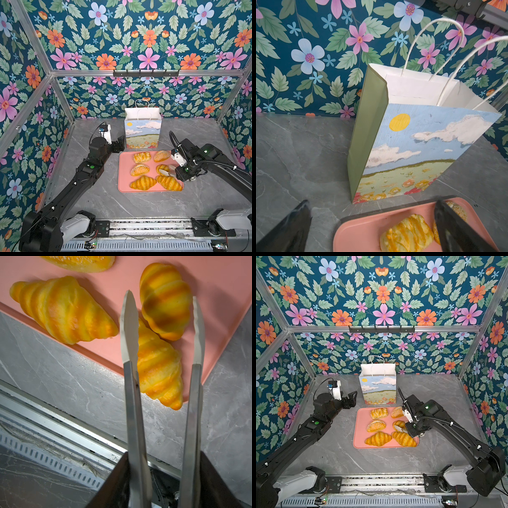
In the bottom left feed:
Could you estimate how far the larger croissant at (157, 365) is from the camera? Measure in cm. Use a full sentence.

The larger croissant at (157, 365) has a depth from the camera of 17.9 centimetres.

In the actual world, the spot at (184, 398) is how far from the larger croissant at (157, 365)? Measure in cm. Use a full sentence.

The vector from the spot at (184, 398) to the larger croissant at (157, 365) has a length of 9.0 centimetres.

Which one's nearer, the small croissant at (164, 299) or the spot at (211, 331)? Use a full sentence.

Between the small croissant at (164, 299) and the spot at (211, 331), the lens is nearest to the small croissant at (164, 299).

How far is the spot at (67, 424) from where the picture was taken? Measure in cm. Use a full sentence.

Seen from the camera, the spot at (67, 424) lies at a depth of 32.3 centimetres.

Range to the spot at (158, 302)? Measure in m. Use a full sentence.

The spot at (158, 302) has a depth from the camera of 0.163 metres.

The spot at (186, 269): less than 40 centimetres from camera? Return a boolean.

true

